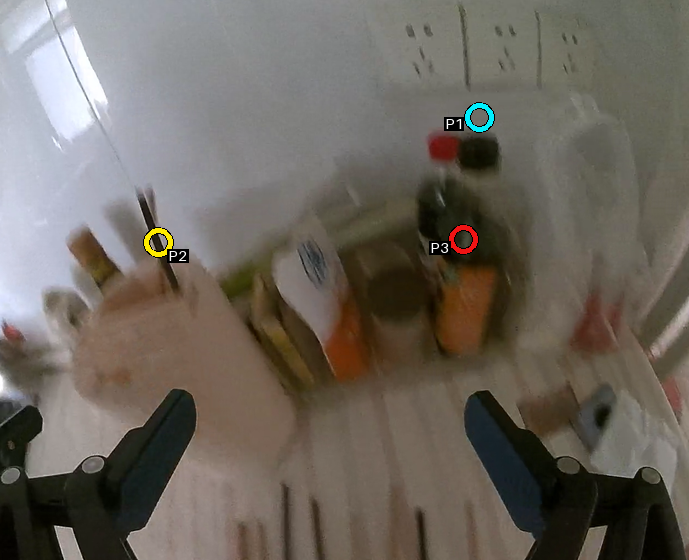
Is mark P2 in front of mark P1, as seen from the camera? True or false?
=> True.
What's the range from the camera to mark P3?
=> About 274 millimetres.
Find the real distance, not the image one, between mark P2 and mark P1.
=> About 326 millimetres.
